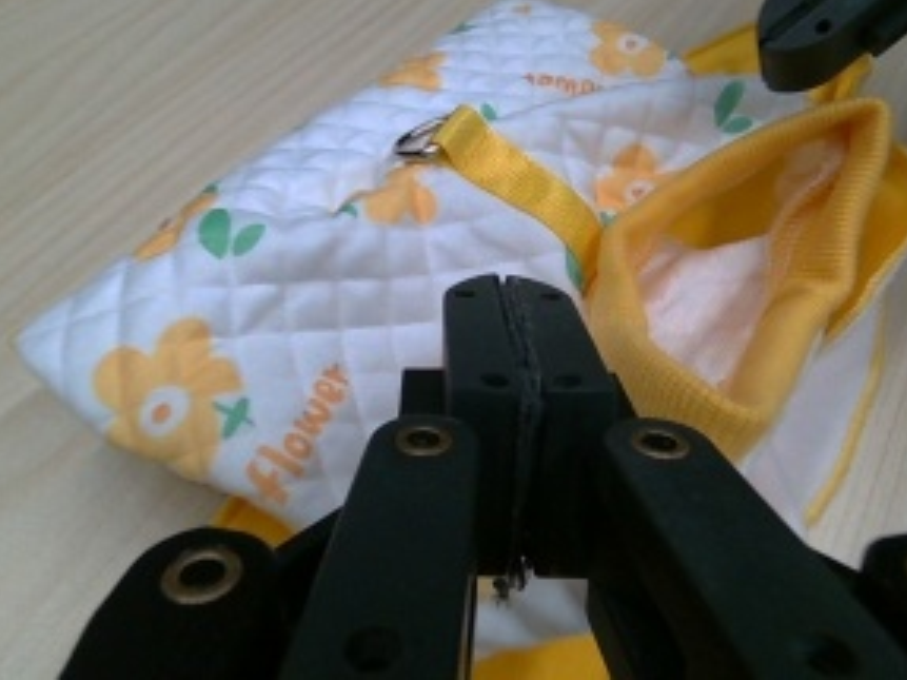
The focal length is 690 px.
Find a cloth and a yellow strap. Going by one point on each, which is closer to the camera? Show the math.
Cloth: at (238, 396), depth ≈ 13.9 cm
Yellow strap: at (485, 159), depth ≈ 16.5 cm
Compare the depths: 13.9 < 16.5
Closer to the camera: cloth
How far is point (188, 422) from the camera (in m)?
0.14
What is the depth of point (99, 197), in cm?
21.0
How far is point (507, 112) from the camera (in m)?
0.19
